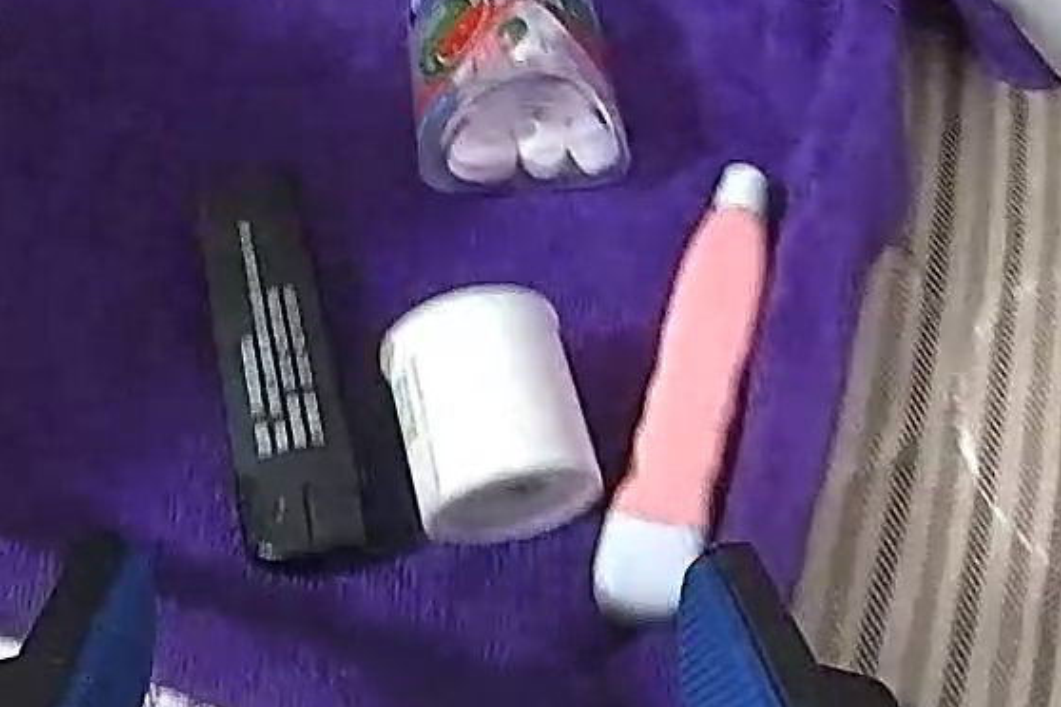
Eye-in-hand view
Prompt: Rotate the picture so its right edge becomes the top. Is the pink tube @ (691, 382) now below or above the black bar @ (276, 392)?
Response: above

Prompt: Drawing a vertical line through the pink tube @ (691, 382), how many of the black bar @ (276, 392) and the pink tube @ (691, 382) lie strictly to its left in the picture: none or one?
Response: one

